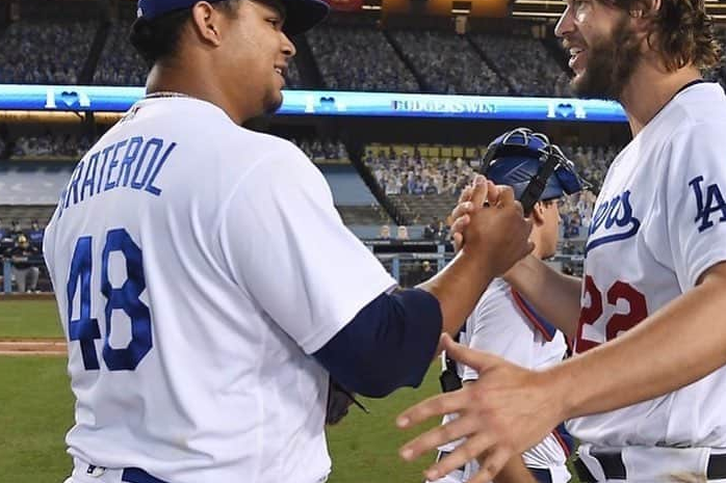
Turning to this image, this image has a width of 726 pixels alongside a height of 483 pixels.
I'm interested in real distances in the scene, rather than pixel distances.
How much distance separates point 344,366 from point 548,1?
40590 millimetres

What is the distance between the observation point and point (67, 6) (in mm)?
38788

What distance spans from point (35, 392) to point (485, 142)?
27425mm

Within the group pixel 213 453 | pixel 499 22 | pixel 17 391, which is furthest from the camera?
pixel 499 22

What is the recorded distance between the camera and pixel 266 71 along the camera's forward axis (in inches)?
89.0

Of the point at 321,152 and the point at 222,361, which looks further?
the point at 321,152

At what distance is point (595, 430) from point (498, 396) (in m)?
0.70

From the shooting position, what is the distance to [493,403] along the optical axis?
1.49 m

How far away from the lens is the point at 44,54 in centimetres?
3461

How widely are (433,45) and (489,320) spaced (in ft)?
120

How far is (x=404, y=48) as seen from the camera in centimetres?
3838

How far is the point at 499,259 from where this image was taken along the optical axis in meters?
2.30

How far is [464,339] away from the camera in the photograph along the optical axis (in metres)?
3.50

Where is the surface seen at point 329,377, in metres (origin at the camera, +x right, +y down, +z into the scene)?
(-0.07, 0.30, 2.11)

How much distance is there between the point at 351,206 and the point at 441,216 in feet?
9.21

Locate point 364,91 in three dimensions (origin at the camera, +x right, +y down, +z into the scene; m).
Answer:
(0.06, -5.28, 33.99)

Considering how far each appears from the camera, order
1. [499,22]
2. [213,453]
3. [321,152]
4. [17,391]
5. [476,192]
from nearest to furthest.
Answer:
[213,453] < [476,192] < [17,391] < [321,152] < [499,22]

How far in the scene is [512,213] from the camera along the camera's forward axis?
7.69 feet

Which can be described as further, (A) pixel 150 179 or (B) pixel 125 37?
(B) pixel 125 37

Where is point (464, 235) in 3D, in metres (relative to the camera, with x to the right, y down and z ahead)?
(0.24, -0.01, 2.30)

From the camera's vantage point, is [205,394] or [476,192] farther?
[476,192]

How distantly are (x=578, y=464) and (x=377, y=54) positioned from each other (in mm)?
36009

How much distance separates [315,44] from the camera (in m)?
37.1
